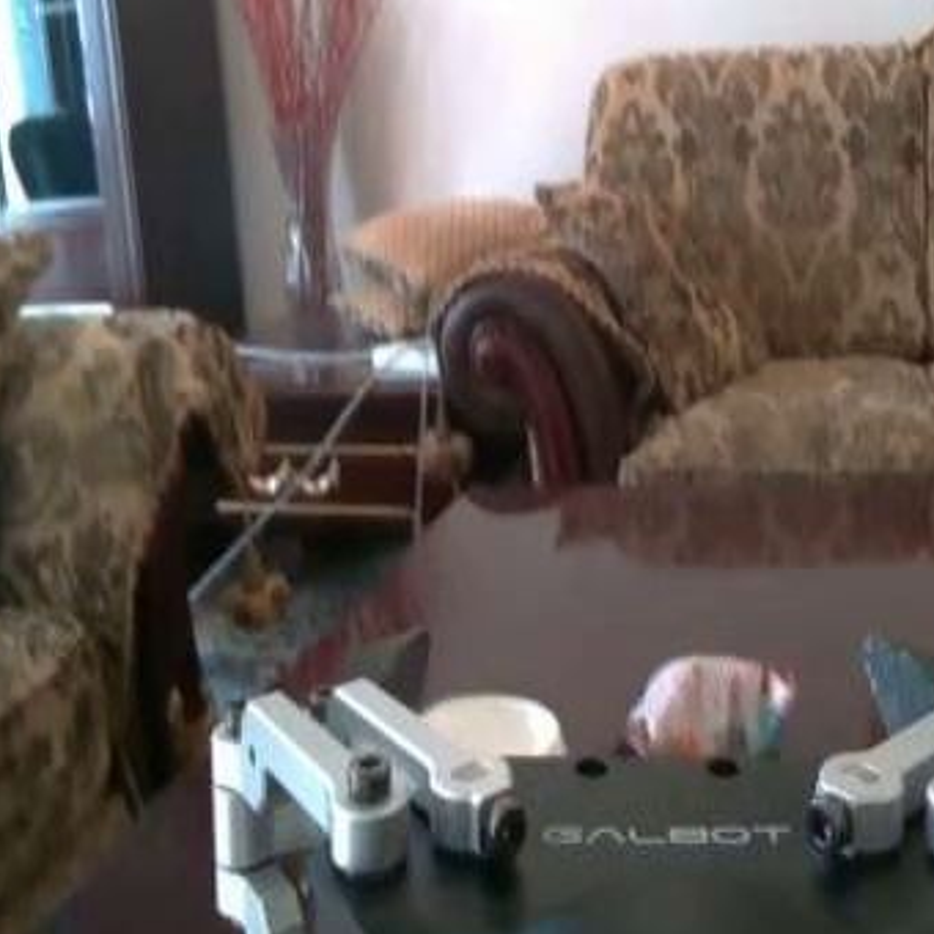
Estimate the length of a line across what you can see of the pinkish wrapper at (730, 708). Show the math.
Real size ≈ 8.8 cm
Edges: (635, 708), (789, 708)
Size in pixels = 789 - 635 = 154 px
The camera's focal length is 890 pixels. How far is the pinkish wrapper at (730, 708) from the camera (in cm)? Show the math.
Distance = focal length · real size / size in pixels = 890 · 8.8 / 154 = 50.9 cm
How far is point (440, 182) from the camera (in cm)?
243.3
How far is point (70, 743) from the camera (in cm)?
92.2
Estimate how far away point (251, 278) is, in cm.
264.2
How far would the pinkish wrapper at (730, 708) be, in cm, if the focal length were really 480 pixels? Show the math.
Distance = focal length · real size / size in pixels = 480 · 8.8 / 154 = 27.4 cm
